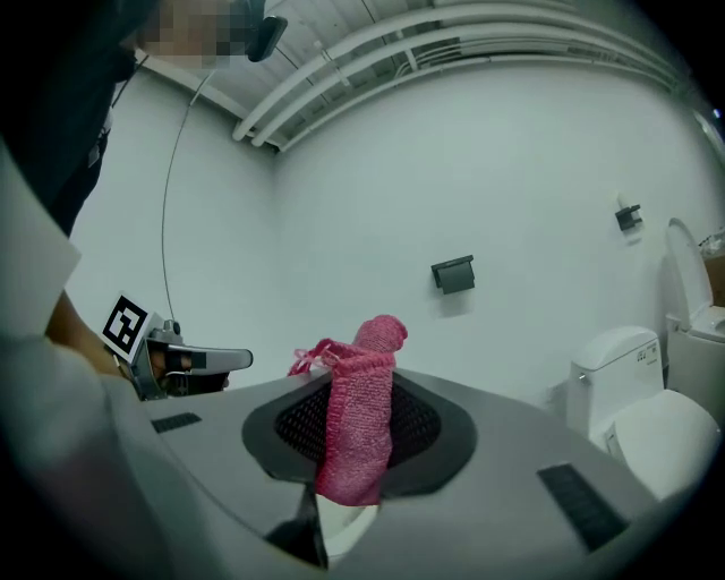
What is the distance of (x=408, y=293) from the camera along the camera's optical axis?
32.56 inches

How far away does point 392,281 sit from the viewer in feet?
2.836

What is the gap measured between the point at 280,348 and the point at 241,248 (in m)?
0.719

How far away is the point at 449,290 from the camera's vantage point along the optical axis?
65.9cm

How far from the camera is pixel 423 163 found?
2.590 feet

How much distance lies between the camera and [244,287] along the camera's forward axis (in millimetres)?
951

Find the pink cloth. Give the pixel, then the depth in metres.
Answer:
[357, 437], 0.076 metres

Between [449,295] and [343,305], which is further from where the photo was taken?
[343,305]

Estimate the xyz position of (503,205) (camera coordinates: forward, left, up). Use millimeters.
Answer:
(623, -650, 383)

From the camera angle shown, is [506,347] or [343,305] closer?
[506,347]

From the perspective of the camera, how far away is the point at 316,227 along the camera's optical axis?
3.593ft

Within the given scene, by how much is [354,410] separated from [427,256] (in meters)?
0.802

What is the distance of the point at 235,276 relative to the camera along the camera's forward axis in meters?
0.912

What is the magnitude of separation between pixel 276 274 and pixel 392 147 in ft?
3.831

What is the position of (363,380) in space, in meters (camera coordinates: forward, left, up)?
(0.087, 0.000, -0.050)

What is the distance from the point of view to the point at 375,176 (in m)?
0.913

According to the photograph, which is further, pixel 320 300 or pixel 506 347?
pixel 320 300

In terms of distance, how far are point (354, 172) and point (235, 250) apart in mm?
913
